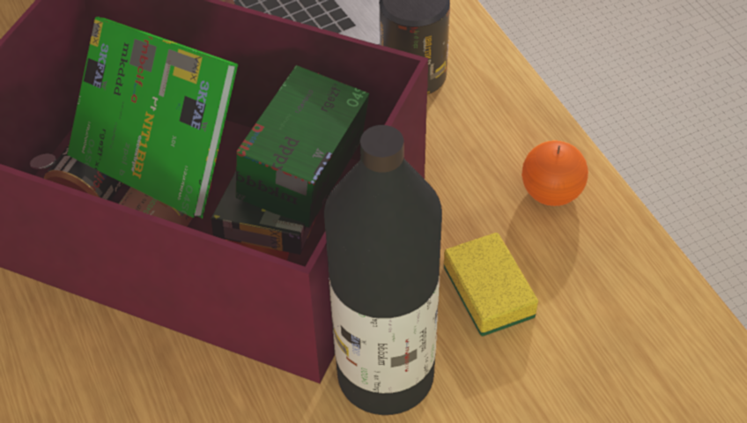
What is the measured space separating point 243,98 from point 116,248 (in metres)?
0.26

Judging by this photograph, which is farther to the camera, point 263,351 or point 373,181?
point 263,351

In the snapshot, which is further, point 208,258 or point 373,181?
point 208,258

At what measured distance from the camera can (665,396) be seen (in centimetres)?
101.0

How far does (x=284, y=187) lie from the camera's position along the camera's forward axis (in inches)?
39.22

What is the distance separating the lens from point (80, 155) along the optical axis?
1.08 m

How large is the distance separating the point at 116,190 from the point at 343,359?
1.050ft

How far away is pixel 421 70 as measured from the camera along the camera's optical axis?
1.03 m

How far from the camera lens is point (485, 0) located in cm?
224.0

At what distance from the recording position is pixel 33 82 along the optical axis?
1127mm

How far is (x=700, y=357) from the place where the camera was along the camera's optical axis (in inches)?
40.70

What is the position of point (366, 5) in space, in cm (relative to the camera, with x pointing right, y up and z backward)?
(-0.8, 23.8, -132.0)

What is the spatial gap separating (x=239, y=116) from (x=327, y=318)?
12.47 inches

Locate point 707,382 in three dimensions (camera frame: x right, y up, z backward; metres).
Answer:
(0.299, -0.153, -1.017)

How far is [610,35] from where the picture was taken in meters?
2.17

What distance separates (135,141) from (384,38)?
1.001 feet

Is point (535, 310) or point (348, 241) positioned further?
point (535, 310)
